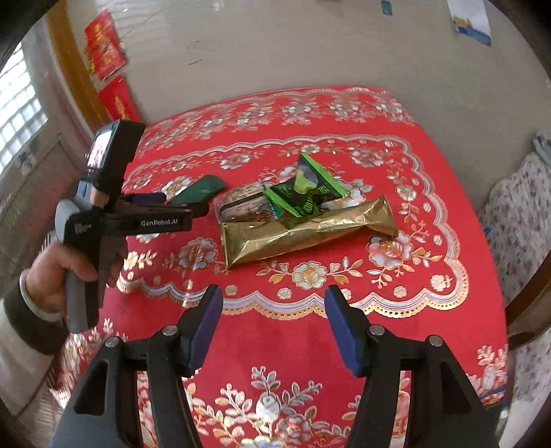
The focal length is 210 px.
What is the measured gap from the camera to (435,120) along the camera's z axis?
1.511ft

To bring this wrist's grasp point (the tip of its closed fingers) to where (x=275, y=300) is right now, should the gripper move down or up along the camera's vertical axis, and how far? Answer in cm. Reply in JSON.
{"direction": "down", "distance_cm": 2.3}

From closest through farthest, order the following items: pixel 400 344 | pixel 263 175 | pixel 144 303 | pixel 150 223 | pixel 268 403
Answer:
pixel 400 344 → pixel 268 403 → pixel 150 223 → pixel 144 303 → pixel 263 175

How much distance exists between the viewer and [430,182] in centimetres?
21.6

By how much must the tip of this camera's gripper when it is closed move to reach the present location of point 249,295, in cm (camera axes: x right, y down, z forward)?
(-2.2, 2.1, 5.8)

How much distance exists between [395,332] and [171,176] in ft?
1.283

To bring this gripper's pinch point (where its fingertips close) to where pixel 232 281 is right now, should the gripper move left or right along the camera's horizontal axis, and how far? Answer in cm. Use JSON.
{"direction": "left", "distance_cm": 4.0}

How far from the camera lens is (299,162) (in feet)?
0.700

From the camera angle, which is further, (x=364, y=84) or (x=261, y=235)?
(x=364, y=84)

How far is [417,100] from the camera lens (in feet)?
1.422

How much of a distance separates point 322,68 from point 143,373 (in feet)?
2.346

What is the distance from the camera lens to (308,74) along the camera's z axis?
18.31 inches

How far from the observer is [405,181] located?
0.227m

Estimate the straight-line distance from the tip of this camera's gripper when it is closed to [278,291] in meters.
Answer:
0.058

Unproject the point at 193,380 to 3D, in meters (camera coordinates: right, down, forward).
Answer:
(-0.071, 0.132, 0.146)

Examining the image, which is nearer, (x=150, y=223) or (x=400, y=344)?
(x=400, y=344)

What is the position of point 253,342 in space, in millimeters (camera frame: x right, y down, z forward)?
(-16, 92, 161)

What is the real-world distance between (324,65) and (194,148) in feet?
1.365

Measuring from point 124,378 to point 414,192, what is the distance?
0.295m

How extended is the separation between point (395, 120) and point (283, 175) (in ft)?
0.885

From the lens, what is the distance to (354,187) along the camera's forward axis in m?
0.237

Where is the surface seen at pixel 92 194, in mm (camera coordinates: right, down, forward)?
(-143, -30, 120)

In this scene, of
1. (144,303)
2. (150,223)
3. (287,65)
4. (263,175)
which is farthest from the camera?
(287,65)

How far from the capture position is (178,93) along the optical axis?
534 mm

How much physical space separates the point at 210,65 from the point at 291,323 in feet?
2.194

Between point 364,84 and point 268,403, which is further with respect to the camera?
point 364,84

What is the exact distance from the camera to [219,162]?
32.8cm
